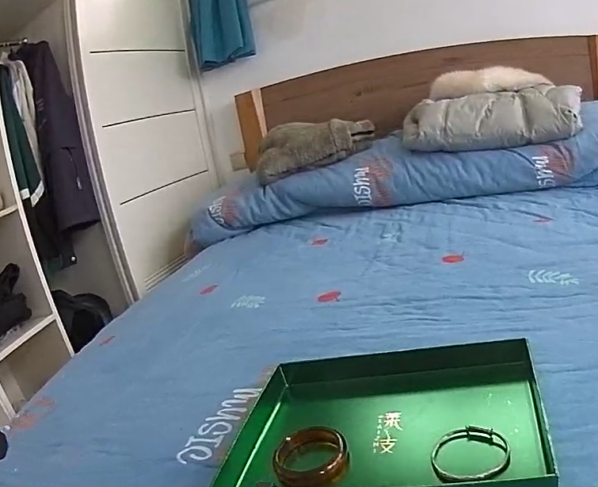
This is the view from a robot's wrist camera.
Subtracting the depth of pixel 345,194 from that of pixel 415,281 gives -0.69 m.
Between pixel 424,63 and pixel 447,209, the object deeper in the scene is pixel 424,63.
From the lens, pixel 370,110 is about 1.92 m away.
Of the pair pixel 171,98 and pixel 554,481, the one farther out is pixel 171,98.
